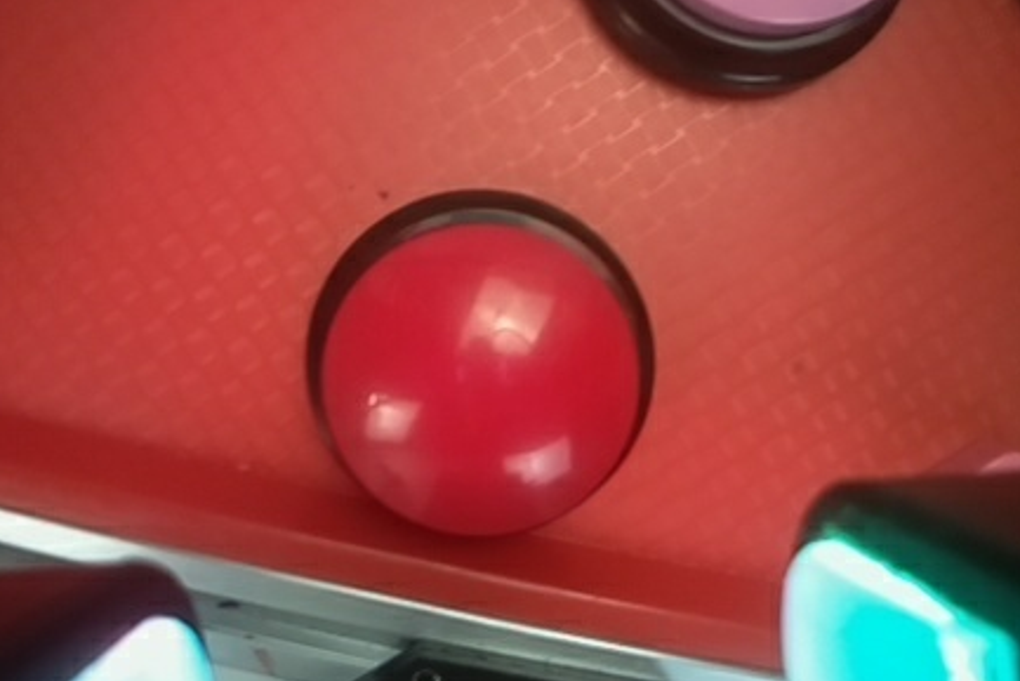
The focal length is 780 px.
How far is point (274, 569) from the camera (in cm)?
19.7
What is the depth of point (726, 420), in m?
0.206
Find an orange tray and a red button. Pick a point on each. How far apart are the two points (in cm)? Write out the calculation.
Orange tray: at (175, 17), depth ≈ 19.4 cm
Red button: at (479, 364), depth ≈ 16.6 cm
Offset in the image plane ≈ 11.7 cm
Depth offset = 19.4 − 16.6 = 2.8 cm
Distance = √(offset in the image plane² + depth offset²) = √(11.7² + 2.8²) = 12.0 cm
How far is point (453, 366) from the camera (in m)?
0.166
